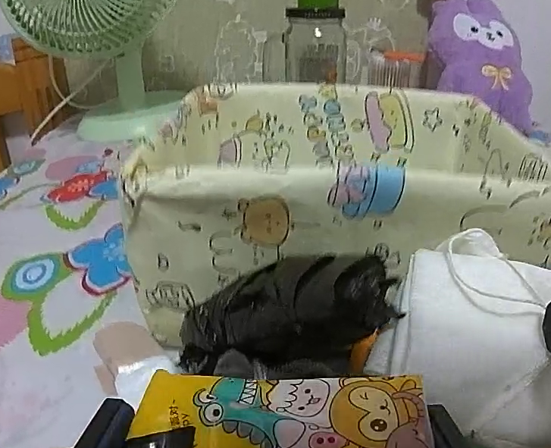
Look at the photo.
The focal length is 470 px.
The distance from the camera to the pale yellow cartoon fabric bin at <342, 210> is 17.6 cm.
Between point <414, 309> and the pale yellow cartoon fabric bin at <342, 210>, the distance is 5.3 cm.
From point <126, 446> to point <486, 414> it is 10.4 cm.
Point <414, 309> has a depth from the camera of 13.8 cm.
Of point <278, 153> and point <383, 224>, the one in front from the camera's view is point <383, 224>.
